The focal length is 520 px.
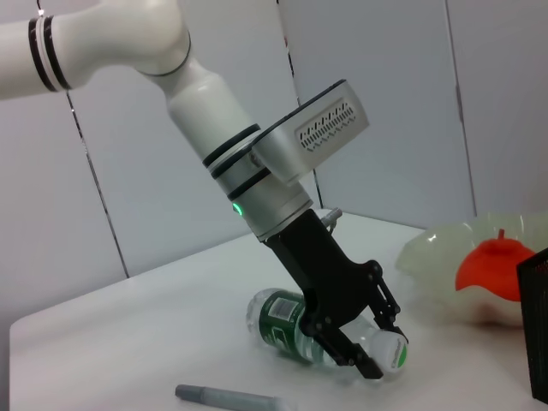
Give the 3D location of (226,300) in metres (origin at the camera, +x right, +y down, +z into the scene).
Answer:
(-0.073, 0.127, 0.710)

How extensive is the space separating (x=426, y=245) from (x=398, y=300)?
0.072 meters

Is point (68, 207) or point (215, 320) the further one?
point (68, 207)

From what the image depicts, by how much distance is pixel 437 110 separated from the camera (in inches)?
27.68

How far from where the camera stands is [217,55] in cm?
92.8

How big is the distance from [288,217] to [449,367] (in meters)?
0.196

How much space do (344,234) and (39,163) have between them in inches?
19.99

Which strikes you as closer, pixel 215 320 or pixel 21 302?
pixel 215 320

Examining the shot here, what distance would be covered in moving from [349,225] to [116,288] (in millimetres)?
410

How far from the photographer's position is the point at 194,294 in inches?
29.83

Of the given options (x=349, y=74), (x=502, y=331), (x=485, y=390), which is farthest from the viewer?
(x=349, y=74)

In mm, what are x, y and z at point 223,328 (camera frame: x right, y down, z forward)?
(-67, 147, 629)

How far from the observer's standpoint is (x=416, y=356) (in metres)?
0.482

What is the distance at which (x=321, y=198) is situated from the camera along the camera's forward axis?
3.457 feet

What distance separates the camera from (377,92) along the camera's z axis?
31.49 inches

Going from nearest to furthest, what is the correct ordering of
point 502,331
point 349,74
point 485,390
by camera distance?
point 485,390
point 502,331
point 349,74

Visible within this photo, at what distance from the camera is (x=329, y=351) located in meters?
0.419

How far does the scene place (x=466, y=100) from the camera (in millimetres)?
656

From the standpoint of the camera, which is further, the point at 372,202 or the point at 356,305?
the point at 372,202

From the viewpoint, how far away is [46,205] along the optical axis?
852 millimetres

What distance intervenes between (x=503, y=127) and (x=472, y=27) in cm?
12.3

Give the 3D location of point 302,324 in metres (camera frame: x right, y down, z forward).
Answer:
(0.019, 0.095, 0.419)

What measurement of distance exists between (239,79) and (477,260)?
591mm
